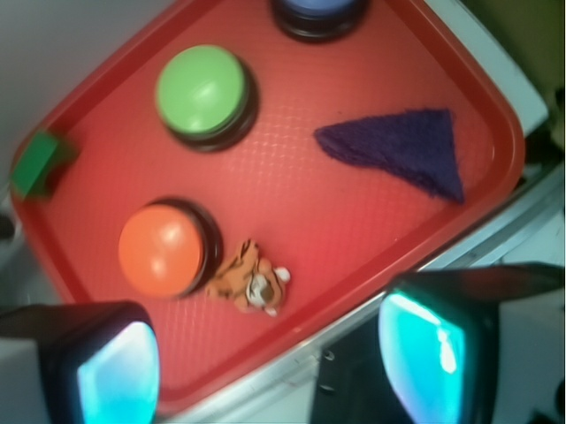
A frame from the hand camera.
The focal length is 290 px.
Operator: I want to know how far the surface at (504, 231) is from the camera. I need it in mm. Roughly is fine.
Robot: 221
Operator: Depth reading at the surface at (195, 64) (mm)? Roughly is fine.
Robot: 240
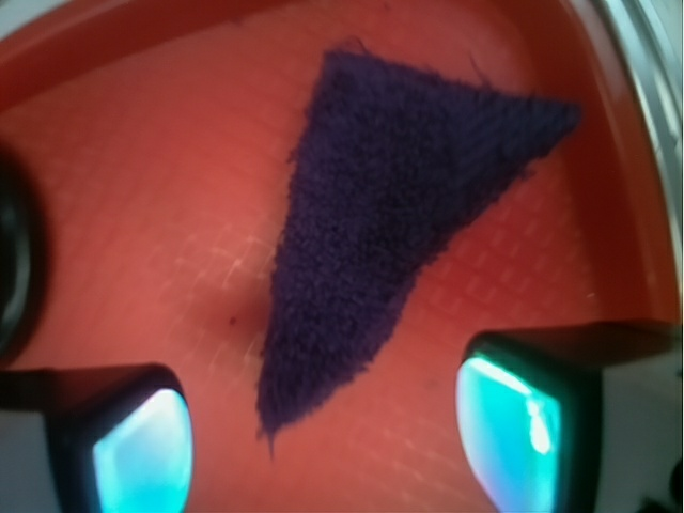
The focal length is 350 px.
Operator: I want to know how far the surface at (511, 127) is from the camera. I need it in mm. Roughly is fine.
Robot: 104
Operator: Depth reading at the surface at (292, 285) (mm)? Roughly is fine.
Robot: 111
